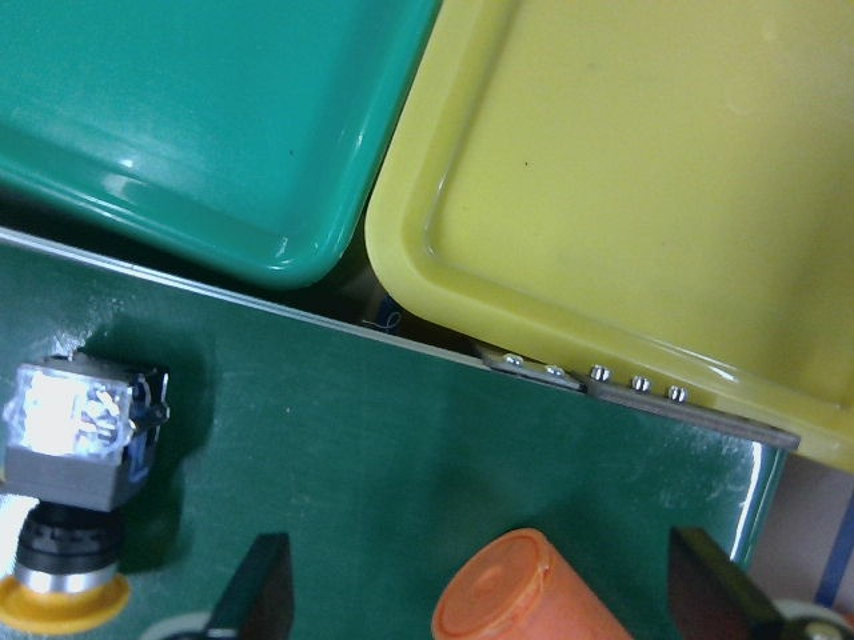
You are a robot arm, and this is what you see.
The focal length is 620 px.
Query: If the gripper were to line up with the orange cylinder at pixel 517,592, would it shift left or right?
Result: right
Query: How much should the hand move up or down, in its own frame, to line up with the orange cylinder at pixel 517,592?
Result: 0.9 inches down
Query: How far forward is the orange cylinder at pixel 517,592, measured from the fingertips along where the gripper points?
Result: 0.6 inches
